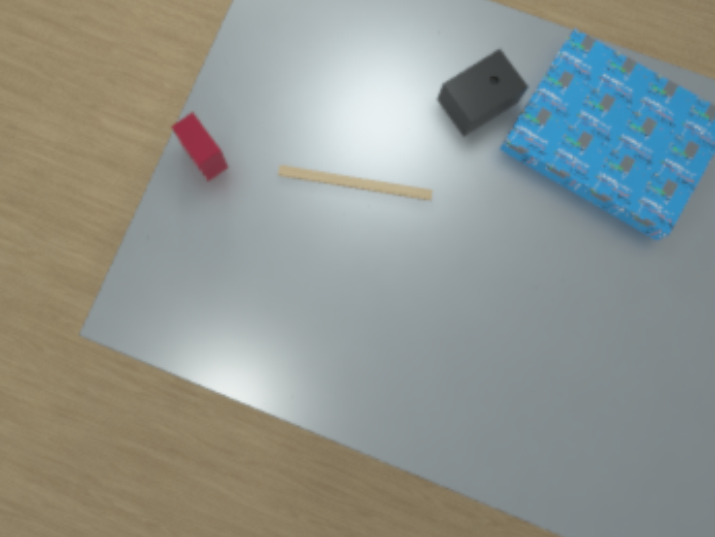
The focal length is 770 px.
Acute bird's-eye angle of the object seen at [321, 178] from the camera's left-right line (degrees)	9 deg
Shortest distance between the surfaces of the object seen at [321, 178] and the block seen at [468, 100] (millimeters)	94 mm
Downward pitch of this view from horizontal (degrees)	80 deg
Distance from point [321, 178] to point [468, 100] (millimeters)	231 mm
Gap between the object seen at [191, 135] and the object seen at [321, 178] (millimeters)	73 mm
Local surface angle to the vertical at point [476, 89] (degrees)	90 deg
